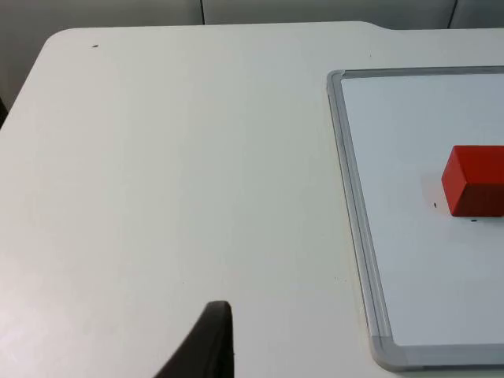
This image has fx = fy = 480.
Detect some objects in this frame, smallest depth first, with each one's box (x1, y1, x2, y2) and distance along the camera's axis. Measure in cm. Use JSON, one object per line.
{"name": "whiteboard with gray frame", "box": [328, 67, 504, 370], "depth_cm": 43.7}
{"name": "red block", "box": [442, 146, 504, 217], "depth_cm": 43.9}

